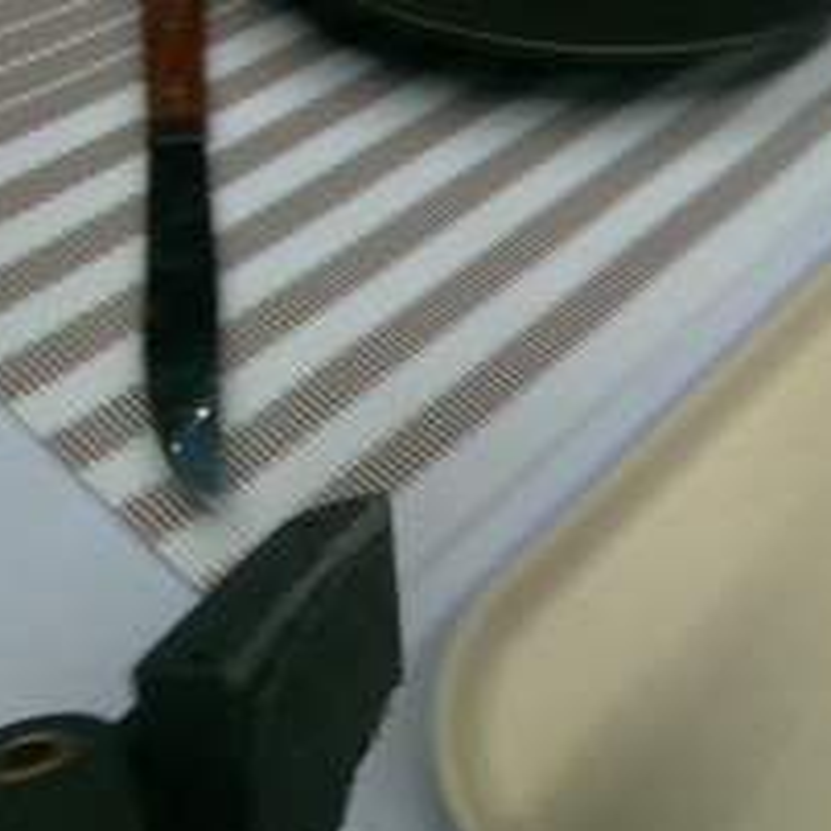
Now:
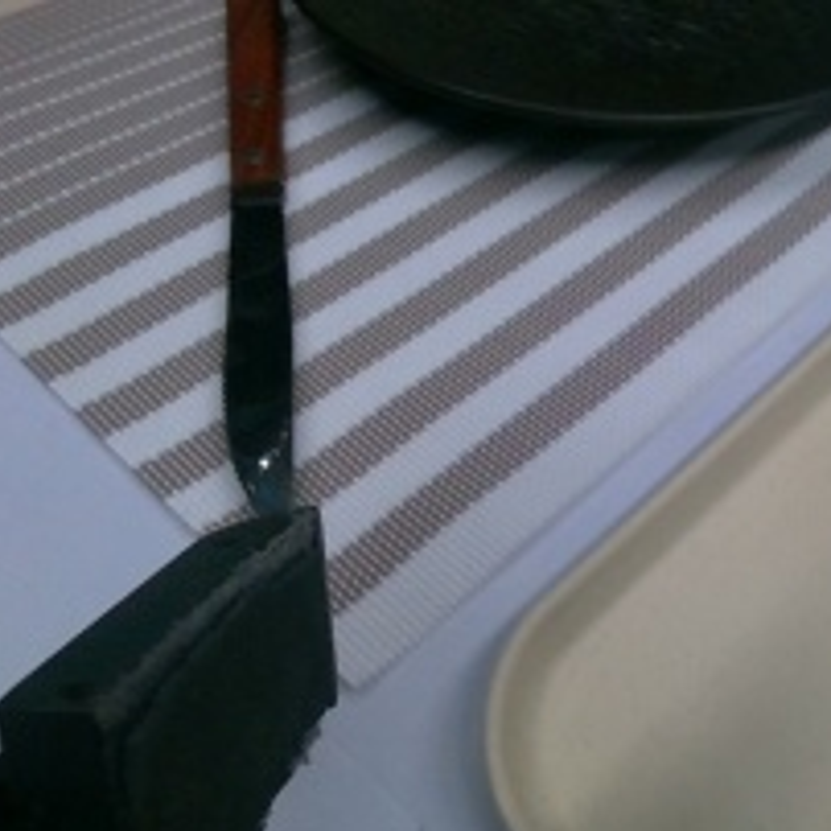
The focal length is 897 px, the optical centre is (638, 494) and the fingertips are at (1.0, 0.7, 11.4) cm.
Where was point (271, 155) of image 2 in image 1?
[192, 86]
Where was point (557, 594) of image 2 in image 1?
[516, 570]
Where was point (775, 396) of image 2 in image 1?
[741, 353]
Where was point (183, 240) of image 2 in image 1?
[94, 181]
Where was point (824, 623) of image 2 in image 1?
[789, 595]
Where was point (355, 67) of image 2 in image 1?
out of view
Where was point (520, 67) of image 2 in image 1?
out of view
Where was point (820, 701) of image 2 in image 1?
[782, 677]
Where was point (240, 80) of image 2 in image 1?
[156, 3]
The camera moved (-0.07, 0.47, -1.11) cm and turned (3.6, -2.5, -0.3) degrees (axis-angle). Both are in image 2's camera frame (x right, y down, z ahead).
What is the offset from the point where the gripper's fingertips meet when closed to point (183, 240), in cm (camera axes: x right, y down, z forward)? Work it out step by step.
Match in image 1: (94, 181)
Lens distortion: small
Without the rotation = (94, 181) rotated by (-3.6, 2.5, 0.3) degrees = (157, 247)
Disparity in x = 157 − 183 = -26 px
Pixels from centre = 157 − 638 = -481 px
Depth = (focal length × move right − pixels from centre × move ahead) ÷ disparity = (897 × (-0.07) − (-481) × (-1.11)) ÷ (-26) = (-62.79 − 533.91) ÷ (-26) = -596.7 ÷ (-26) = 23.0 cm
Right of the camera ≈ -11.8 cm
Down from the camera ≈ -6.6 cm
Offset = (right, down, depth) − fingertips = (-11.8, -6.6, 23.0) − (1.0, 0.7, 11.4) = (-12.8, -7.3, 11.6) cm
Is that point where the fingertips would close? no
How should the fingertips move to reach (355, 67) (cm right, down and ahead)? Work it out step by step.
Match in image 1: out of view, so can't triangulate
Depth ≈ 27.4 cm
Right of the camera ≈ -8.7 cm
Down from the camera ≈ -13.2 cm
Offset = (right, down, depth) − fingertips = (-8.7, -13.2, 27.4) − (1.0, 0.7, 11.4) = (-9.7, -13.9, 16.0) cm
Is that point where the fingertips would close? no
